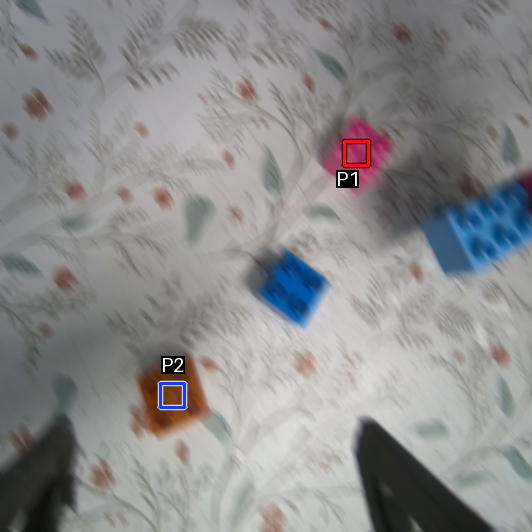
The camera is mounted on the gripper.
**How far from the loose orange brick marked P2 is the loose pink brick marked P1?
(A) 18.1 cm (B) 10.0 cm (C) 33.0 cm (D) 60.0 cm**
A

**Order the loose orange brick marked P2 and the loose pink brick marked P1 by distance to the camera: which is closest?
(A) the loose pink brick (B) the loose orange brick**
B

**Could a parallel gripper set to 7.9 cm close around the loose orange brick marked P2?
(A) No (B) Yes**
B

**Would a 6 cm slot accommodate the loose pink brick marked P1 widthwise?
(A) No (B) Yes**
B

